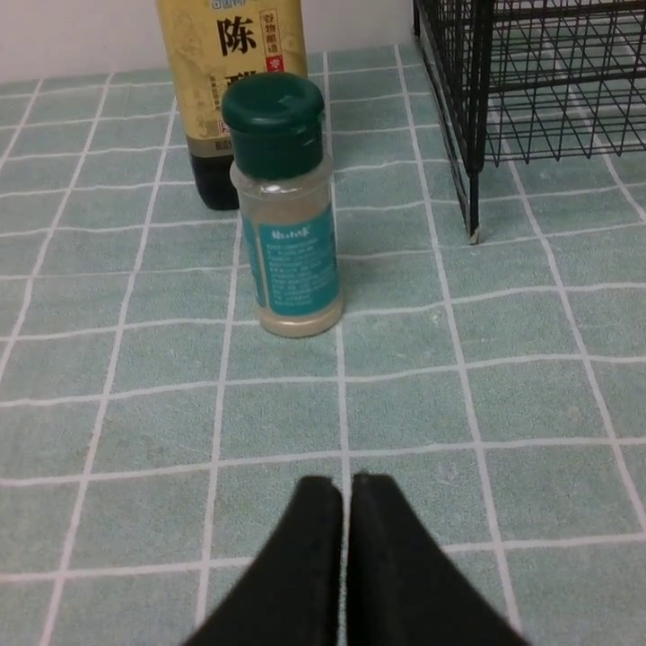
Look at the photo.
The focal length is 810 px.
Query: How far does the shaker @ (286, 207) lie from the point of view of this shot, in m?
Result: 0.298 meters.
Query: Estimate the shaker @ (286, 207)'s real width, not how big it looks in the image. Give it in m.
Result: Best guess: 0.035 meters.
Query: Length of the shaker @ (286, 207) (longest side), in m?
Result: Best guess, 0.108 meters.
